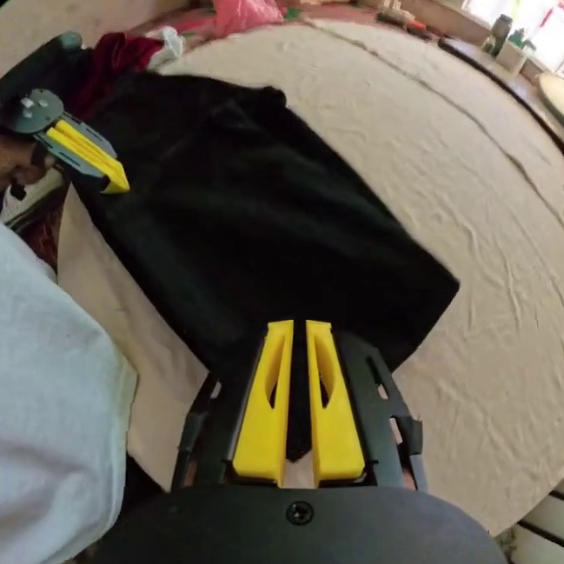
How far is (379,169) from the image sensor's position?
33.1 cm

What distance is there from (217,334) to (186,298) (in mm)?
53

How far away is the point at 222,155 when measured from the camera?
1.020 ft

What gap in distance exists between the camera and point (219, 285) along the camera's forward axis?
264 millimetres

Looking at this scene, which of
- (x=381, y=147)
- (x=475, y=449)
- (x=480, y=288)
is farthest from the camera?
(x=381, y=147)

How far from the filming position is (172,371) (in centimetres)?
24.3

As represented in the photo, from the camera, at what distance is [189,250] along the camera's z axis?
275mm

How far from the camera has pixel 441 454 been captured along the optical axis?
206 mm

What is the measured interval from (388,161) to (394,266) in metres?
0.19

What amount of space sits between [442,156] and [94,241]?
0.57m

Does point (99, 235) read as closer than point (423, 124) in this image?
Yes

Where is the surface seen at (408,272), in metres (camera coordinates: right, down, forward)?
(0.147, -0.015, 0.263)

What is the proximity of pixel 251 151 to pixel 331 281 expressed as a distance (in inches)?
8.11

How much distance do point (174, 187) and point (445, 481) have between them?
520 mm

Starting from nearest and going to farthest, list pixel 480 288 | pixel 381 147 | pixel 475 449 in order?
pixel 475 449, pixel 480 288, pixel 381 147

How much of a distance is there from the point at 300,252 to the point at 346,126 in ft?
0.85

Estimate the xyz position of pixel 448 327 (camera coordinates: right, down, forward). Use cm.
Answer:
(20.9, 4.9, 25.8)

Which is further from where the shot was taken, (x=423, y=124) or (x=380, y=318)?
(x=423, y=124)

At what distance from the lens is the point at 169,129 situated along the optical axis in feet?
1.07

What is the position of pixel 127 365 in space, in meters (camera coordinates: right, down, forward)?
(-0.186, 0.091, 0.246)

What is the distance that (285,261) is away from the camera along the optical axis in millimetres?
270

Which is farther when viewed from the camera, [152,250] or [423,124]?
[423,124]

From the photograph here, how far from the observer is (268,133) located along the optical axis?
1.052 feet
